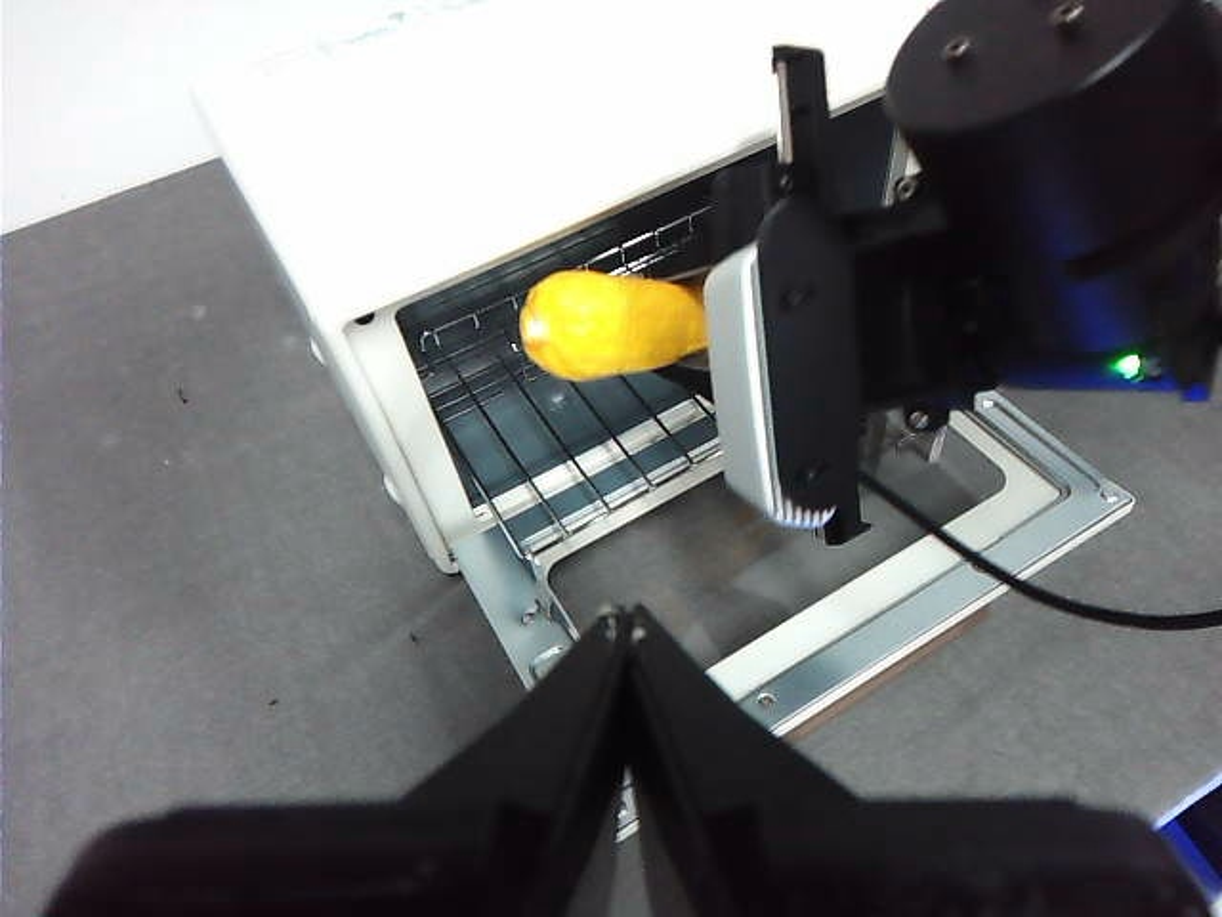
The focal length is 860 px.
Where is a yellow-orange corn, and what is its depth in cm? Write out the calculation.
Pixel: (602, 325)
Edges: (613, 376), (624, 275)
Size in the image = √((624 − 613)² + (376 − 275)²) = 102 px
True size ≈ 3.7 cm
Depth = focal length × true size ÷ size in the image = 860 × 3.7 ÷ 102 = 31.2 cm
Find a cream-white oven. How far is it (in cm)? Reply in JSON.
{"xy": [421, 134], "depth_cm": 36.1}
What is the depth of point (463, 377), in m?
0.495
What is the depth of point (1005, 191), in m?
0.181
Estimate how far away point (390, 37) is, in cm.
41.6
